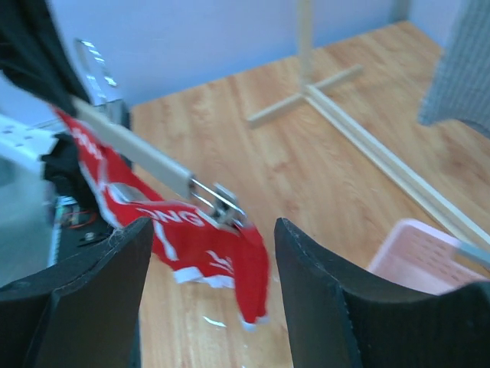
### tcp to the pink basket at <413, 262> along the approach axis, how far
Estimated 0.124 metres.

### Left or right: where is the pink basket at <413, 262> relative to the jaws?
Right.

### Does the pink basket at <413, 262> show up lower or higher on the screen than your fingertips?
In the shot, the pink basket at <413, 262> appears lower than the fingertips.

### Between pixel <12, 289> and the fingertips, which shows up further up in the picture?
The fingertips are further up in the picture.

